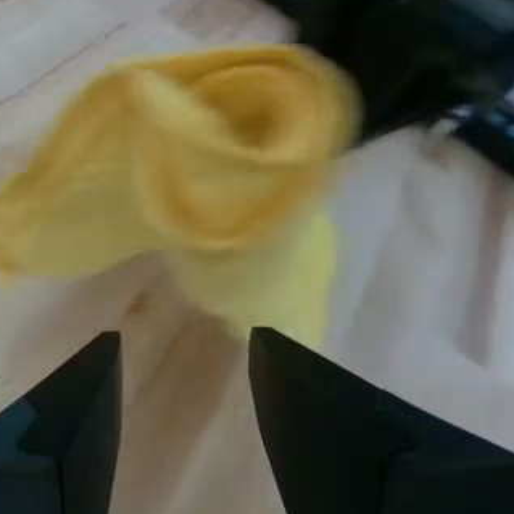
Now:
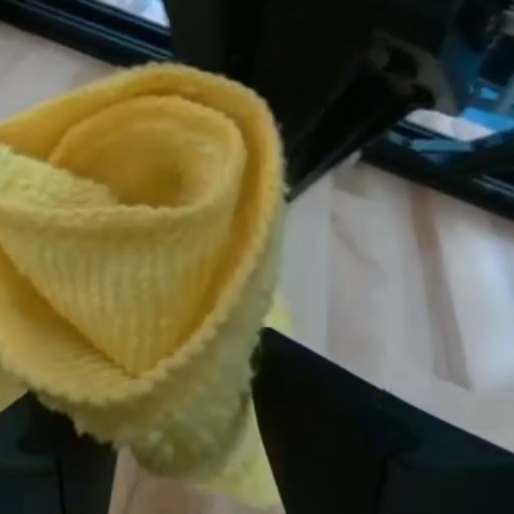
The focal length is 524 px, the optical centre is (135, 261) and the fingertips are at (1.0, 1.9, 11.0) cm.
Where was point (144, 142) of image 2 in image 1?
[253, 94]
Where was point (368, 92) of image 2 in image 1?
[433, 82]
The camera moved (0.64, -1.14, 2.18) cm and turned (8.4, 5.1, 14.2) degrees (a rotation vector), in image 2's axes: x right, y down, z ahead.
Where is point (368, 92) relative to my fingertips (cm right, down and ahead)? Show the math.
Match in image 1: (433, 82)
Lens distortion: too large to triangulate
Depth by eye ≈ 11.7 cm
Right of the camera = (x - centre x) * depth / focal length = (368 - 135) * 11.7 / 524 = 5.2 cm
Down from the camera = (y - centre y) * depth / focal length = (92 - 261) * 11.7 / 524 = -3.8 cm
Offset = (right, down, depth) - fingertips = (5.2, -3.8, 11.7) - (1.0, 1.9, 11.0) = (4.2, -5.7, 0.7) cm
Would the fingertips close on that exact spot? no
